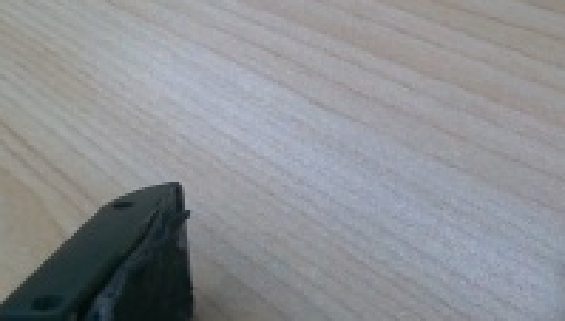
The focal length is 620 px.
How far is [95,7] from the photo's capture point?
14.7 cm

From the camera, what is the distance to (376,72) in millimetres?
129

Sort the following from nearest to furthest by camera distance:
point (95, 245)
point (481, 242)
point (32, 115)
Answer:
1. point (95, 245)
2. point (481, 242)
3. point (32, 115)

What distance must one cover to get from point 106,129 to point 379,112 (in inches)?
2.16

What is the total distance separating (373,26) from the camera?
0.136 meters

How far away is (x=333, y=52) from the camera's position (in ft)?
0.436

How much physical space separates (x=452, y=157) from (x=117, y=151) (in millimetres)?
65

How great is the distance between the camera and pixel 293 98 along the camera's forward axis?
0.420ft

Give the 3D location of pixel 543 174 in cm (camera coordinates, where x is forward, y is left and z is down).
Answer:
(11.3, -5.0, 0.3)

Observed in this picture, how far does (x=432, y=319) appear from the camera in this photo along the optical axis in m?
0.102

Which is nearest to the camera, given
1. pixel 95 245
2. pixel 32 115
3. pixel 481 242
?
pixel 95 245

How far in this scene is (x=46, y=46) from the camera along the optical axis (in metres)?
0.142

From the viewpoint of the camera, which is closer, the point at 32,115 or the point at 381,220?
the point at 381,220

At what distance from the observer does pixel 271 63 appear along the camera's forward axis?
5.24 inches

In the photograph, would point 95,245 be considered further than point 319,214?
No

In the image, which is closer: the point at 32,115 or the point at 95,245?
the point at 95,245

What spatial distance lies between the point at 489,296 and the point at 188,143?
0.211 feet

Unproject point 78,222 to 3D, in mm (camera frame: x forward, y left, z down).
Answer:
(119, 37, 12)

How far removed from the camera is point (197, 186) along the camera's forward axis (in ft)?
0.395

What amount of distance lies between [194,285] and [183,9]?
0.065m

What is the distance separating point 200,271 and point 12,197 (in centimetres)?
4.0

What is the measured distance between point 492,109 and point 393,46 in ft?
0.084

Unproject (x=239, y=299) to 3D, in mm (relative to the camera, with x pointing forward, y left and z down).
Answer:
(108, 7, 24)
